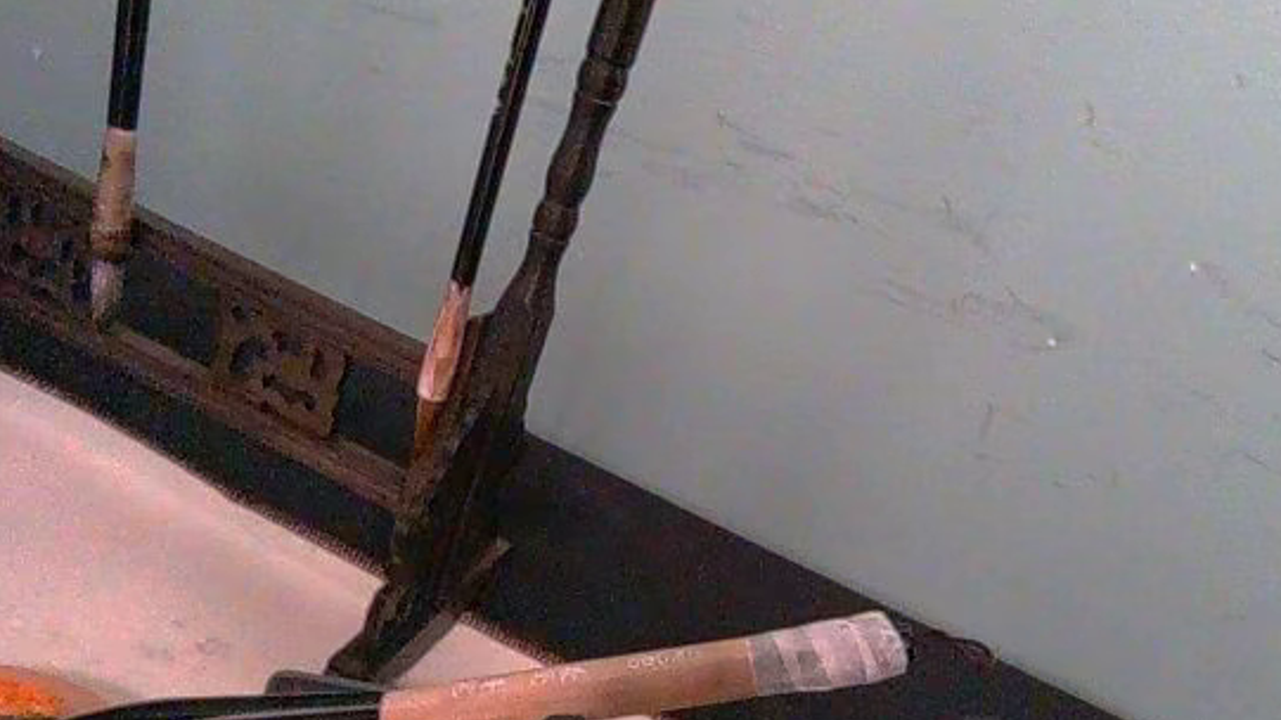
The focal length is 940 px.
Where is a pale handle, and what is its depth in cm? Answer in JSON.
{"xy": [860, 650], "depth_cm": 19.9}
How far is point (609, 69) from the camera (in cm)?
24.6
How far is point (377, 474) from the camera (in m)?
0.309
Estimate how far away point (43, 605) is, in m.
0.289
